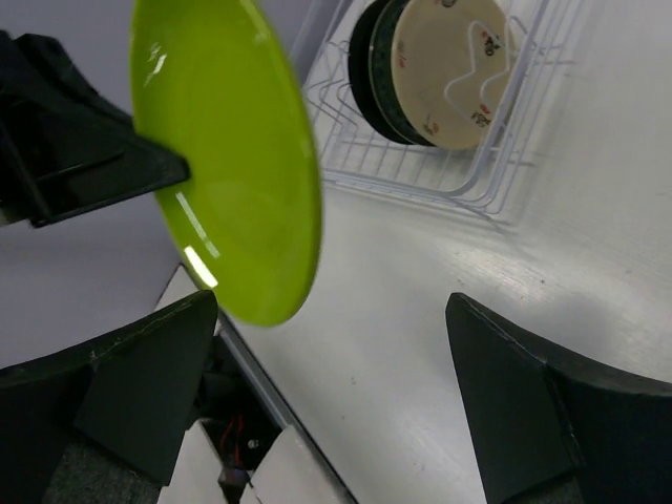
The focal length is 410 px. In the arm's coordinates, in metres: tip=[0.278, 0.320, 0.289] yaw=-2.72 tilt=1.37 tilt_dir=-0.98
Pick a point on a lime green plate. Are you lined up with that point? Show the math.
Lime green plate: at (215, 89)
Where the gripper would land, going straight down: (547, 379)
Offset right in the image ≈ -0.040 m
Offset up in the image ≈ 0.099 m
Image right, in the arm's axes = (cos(yaw), sin(yaw)) = (cos(-2.72), sin(-2.72)) = (-0.912, -0.409)
Image up, in the arm's axes = (-sin(yaw), cos(yaw)) = (0.409, -0.912)
Move = offset right * image right + offset up * image up = -0.040 * (-0.912, -0.409) + 0.099 * (0.409, -0.912) = (0.077, -0.074) m
Target = tip + move = (0.278, 0.320) + (0.077, -0.074) = (0.355, 0.246) m
Length of the move = sqrt(0.077^2 + (-0.074)^2) = 0.107 m
Lined up (within 0.02 m)? 0.107 >= 0.02, so no
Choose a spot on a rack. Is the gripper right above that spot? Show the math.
Rack: at (473, 181)
Where the gripper would land, going straight down: (547, 379)
Offset right in the image ≈ -0.031 m
Offset up in the image ≈ 0.193 m
Image right, in the arm's axes = (cos(yaw), sin(yaw)) = (cos(-2.72), sin(-2.72)) = (-0.912, -0.409)
Image up, in the arm's axes = (-sin(yaw), cos(yaw)) = (0.409, -0.912)
Move = offset right * image right + offset up * image up = -0.031 * (-0.912, -0.409) + 0.193 * (0.409, -0.912) = (0.107, -0.163) m
Target = tip + move = (0.278, 0.320) + (0.107, -0.163) = (0.385, 0.157) m
Length of the move = sqrt(0.107^2 + (-0.163)^2) = 0.195 m
Lined up (within 0.02 m)? 0.195 >= 0.02, so no
